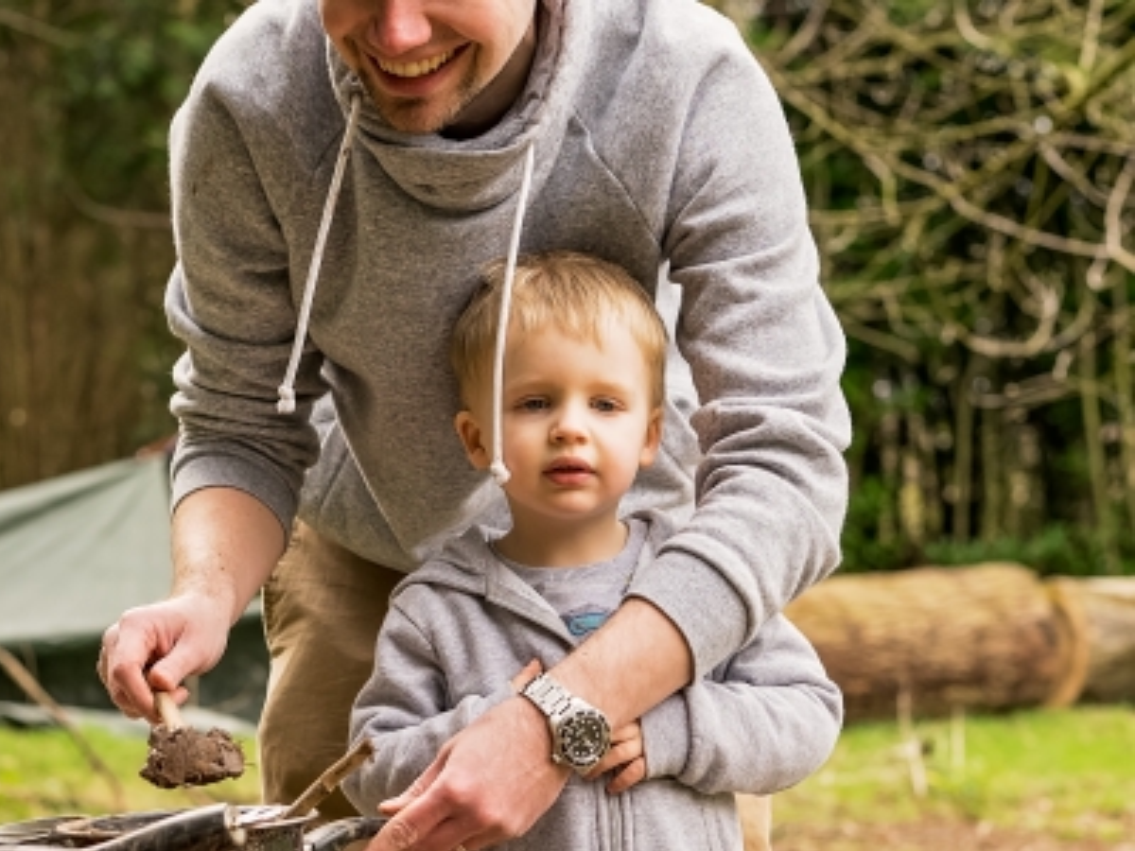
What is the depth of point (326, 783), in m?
1.954
